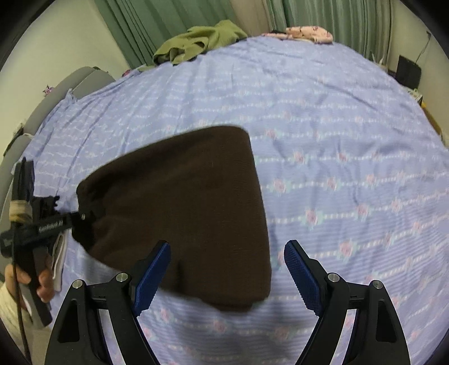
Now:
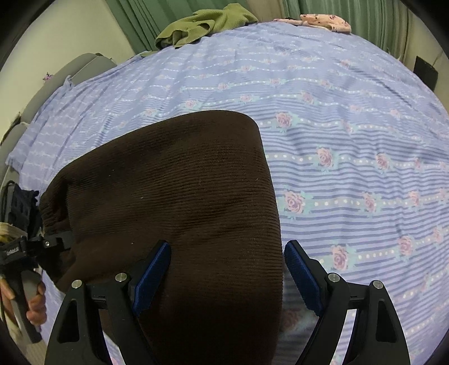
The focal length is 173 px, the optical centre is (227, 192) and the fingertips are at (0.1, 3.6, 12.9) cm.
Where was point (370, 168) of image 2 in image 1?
[333, 162]
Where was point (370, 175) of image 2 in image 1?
[332, 166]
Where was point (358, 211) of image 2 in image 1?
[322, 190]
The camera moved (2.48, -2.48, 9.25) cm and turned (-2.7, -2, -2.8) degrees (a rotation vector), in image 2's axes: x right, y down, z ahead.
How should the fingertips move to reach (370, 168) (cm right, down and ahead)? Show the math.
Same point in image 1: (333, 162)
Lens distortion: too large to triangulate
Depth: about 13.7 cm
Right of the camera: about 15.4 cm
Down from the camera: about -2.6 cm
From the fingertips = (right, down, depth) - fingertips = (15.4, -2.6, 13.7) - (0.1, 3.6, 12.9) = (15.3, -6.2, 0.8) cm
Would closing now pinch that exact spot? no
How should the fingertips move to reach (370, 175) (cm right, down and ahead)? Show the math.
Same point in image 1: (332, 166)
Lens distortion: too large to triangulate
Depth: about 13.4 cm
Right of the camera: about 14.9 cm
Down from the camera: about -1.8 cm
From the fingertips = (right, down, depth) - fingertips = (14.9, -1.8, 13.4) - (0.1, 3.6, 12.9) = (14.8, -5.4, 0.5) cm
Would closing now pinch that exact spot? no
